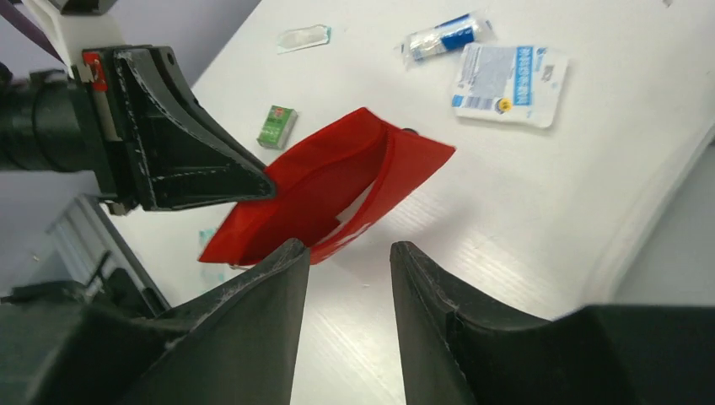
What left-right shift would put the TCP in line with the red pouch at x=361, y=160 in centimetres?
right by 0.7 cm
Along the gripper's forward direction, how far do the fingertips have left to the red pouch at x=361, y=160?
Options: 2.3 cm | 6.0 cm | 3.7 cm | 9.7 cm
9.7 cm
